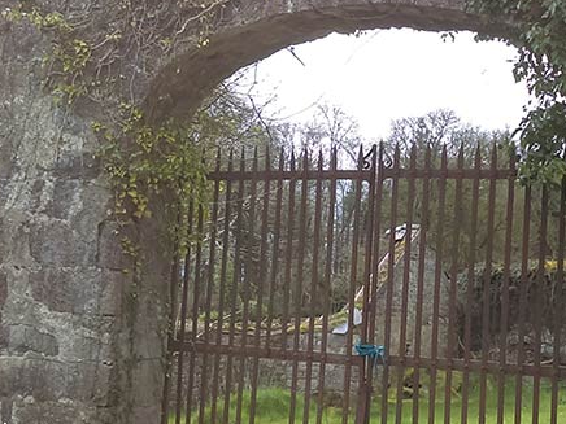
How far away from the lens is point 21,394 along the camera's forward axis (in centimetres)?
564

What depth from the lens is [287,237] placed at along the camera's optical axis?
17.9 ft

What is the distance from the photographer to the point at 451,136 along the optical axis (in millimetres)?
15283

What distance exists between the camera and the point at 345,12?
5.05 meters

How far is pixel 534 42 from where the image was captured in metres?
4.25

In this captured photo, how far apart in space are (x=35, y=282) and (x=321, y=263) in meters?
4.43

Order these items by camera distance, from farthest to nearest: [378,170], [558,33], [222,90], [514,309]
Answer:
[514,309] > [222,90] > [378,170] > [558,33]

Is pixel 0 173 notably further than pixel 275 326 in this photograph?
No

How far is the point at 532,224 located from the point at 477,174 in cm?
433

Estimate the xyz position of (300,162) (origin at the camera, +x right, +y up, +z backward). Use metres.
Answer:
(0.12, 0.31, -5.56)

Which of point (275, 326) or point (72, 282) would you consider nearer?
point (72, 282)

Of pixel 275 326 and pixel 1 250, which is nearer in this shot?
pixel 1 250

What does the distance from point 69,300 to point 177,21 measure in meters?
1.84

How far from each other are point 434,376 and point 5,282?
2828 mm

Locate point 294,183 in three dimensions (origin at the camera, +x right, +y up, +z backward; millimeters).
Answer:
(78, 180, -5585)

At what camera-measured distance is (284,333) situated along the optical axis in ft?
17.6

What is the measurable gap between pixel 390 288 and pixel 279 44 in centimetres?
178

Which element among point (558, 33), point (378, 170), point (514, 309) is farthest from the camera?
point (514, 309)

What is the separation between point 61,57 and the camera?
5.80 m

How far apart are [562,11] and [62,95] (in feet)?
10.5

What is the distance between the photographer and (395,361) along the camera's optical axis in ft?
16.1

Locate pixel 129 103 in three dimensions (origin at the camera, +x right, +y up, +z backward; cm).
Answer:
(-93, 67, -561)

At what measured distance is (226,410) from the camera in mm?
5583
